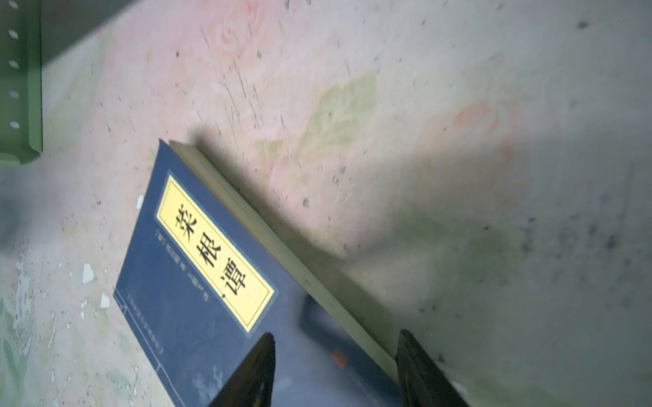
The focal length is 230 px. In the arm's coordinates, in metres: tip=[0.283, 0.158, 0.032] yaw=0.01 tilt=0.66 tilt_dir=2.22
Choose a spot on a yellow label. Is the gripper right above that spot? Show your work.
Yellow label: pixel (241, 286)
Going straight down, the gripper lands at: (328, 344)
Gap right in the picture ≈ -0.044 m
Gap up in the picture ≈ 0.018 m
Picture right, in the arm's axes = (cos(yaw), sin(yaw)) = (cos(0.01), sin(0.01)) = (1.000, 0.010)
Picture up, in the arm's axes = (-sin(yaw), cos(yaw)) = (-0.010, 1.000)
Move = gap right × picture right + gap up × picture up = -0.044 × (1.000, 0.010) + 0.018 × (-0.010, 1.000) = (-0.044, 0.018) m
New position = tip + move = (0.283, 0.158) + (-0.044, 0.018) = (0.239, 0.176) m
Length of the move = √((-0.044)² + 0.018²) = 0.048 m
Lined up (within 0.02 m)? 0.048 ≥ 0.02, so no
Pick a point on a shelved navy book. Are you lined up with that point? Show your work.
Shelved navy book: pixel (204, 290)
Going straight down, the gripper lands at: (328, 344)
Gap right in the picture ≈ -0.070 m
Gap up in the picture ≈ 0.013 m
Picture right, in the arm's axes = (cos(yaw), sin(yaw)) = (cos(0.01), sin(0.01)) = (1.000, 0.010)
Picture up, in the arm's axes = (-sin(yaw), cos(yaw)) = (-0.010, 1.000)
Move = gap right × picture right + gap up × picture up = -0.070 × (1.000, 0.010) + 0.013 × (-0.010, 1.000) = (-0.070, 0.012) m
New position = tip + move = (0.283, 0.158) + (-0.070, 0.012) = (0.213, 0.170) m
Length of the move = √((-0.070)² + 0.012²) = 0.071 m
Lined up (within 0.02 m)? 0.071 ≥ 0.02, so no
